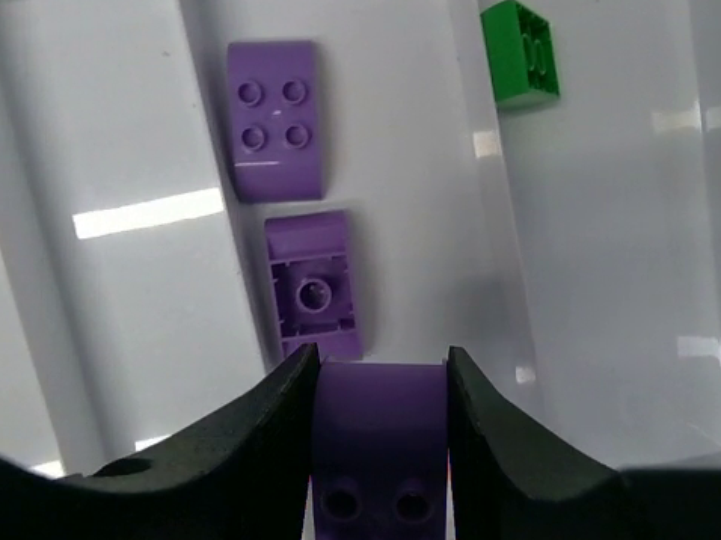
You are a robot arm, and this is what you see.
Give your best guess for how wide the purple brick located at (x=272, y=77) is. [centimeters] Return JSON.

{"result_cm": 3.2}

Please tell me the depth of the purple brick located at (x=272, y=77) as seen from the camera. [centimeters] Return JSON.

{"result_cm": 21.7}

The length of the purple brick located at (x=272, y=77) is what (centimeters)? Return JSON.

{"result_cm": 5.8}

If you stretched a string from the small green block located at (x=516, y=32) straight to the purple brick located at (x=272, y=77), how long would it be (centimeters)? Return JSON.

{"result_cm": 9.1}

How far away from the viewer does the small green block located at (x=516, y=32) sit (centimeters)? Return JSON.

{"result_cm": 21.3}

